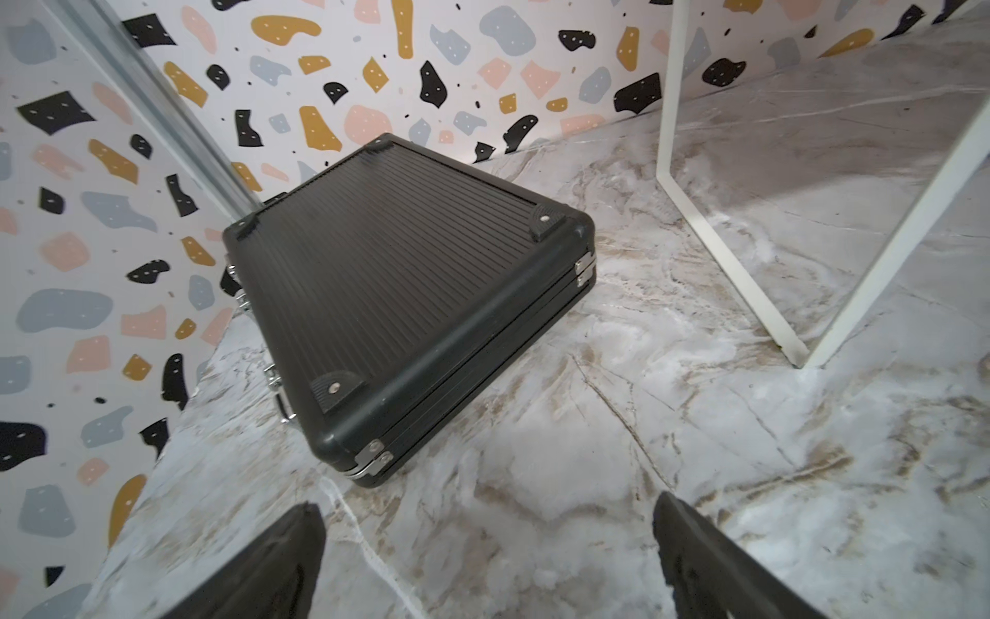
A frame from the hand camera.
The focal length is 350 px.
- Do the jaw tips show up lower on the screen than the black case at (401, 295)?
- yes
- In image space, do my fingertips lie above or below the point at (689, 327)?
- below
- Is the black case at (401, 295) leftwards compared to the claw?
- yes
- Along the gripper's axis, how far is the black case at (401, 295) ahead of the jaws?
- 13.4 cm
